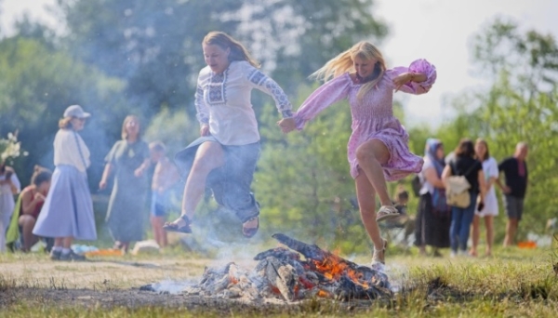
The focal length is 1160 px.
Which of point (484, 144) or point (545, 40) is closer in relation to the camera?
point (484, 144)

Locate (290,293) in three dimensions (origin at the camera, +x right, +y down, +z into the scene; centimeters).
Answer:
(8, 95, 827)

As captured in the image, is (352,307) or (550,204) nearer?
(352,307)

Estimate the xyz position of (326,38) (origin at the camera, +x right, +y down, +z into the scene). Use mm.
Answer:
(1184, -2977, 28766)

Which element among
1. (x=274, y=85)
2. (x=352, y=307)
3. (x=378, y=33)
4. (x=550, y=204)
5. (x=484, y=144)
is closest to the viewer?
(x=352, y=307)

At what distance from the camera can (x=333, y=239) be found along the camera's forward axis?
17.4 m

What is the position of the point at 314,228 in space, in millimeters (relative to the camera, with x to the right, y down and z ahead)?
(559, 1082, 18172)

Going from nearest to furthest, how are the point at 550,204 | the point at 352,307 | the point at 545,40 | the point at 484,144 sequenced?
the point at 352,307
the point at 484,144
the point at 550,204
the point at 545,40

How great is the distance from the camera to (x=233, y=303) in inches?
319

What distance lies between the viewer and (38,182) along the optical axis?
56.9 ft

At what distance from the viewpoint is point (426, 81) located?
1002 centimetres

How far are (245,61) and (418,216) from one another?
853 cm

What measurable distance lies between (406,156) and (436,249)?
7.97 metres

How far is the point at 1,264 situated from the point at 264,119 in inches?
295

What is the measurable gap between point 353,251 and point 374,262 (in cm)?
686

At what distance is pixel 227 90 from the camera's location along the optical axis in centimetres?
1009

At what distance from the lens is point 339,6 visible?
31422 millimetres

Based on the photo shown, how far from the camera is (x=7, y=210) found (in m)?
17.1

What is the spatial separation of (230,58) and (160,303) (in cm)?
291

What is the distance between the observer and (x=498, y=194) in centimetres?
2562

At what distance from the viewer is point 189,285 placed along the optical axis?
938 centimetres

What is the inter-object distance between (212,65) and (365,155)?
5.10 ft
